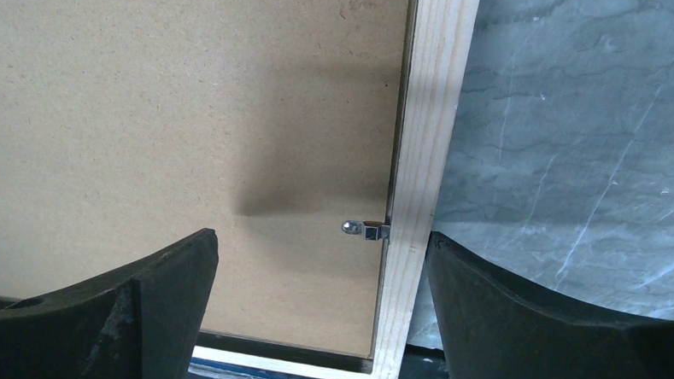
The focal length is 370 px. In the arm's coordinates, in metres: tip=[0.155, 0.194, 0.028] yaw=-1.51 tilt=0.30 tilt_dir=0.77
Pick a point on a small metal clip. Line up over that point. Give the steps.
Small metal clip: at (373, 230)
Spot straight below the gripper: (326, 216)
Offset right in the image ≈ 0.021 m
Offset up in the image ≈ -0.001 m
Image right, in the arm's axes = (cos(yaw), sin(yaw)) = (cos(-1.51), sin(-1.51)) = (0.061, -0.998)
Image up, in the arm's axes = (-sin(yaw), cos(yaw)) = (0.998, 0.061)
Move = offset right × image right + offset up × image up = 0.021 × (0.061, -0.998) + (-0.001) × (0.998, 0.061) = (0.000, -0.021) m
New position = tip + move = (0.155, 0.194) + (0.000, -0.021) = (0.155, 0.173) m
Distance to move = √(0.000² + (-0.021)²) = 0.021 m
Lined up already (within 0.02 m)? 0.021 ≥ 0.02, so no
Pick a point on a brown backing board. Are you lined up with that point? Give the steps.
Brown backing board: at (177, 112)
Spot straight below the gripper: (326, 216)
Offset right in the image ≈ -0.058 m
Offset up in the image ≈ 0.044 m
Image right, in the arm's axes = (cos(yaw), sin(yaw)) = (cos(-1.51), sin(-1.51)) = (0.061, -0.998)
Image up, in the arm's axes = (-sin(yaw), cos(yaw)) = (0.998, 0.061)
Move = offset right × image right + offset up × image up = -0.058 × (0.061, -0.998) + 0.044 × (0.998, 0.061) = (0.040, 0.061) m
New position = tip + move = (0.155, 0.194) + (0.040, 0.061) = (0.195, 0.255) m
Distance to move = √(0.040² + 0.061²) = 0.073 m
Lined up (within 0.02 m)? 0.073 ≥ 0.02, so no
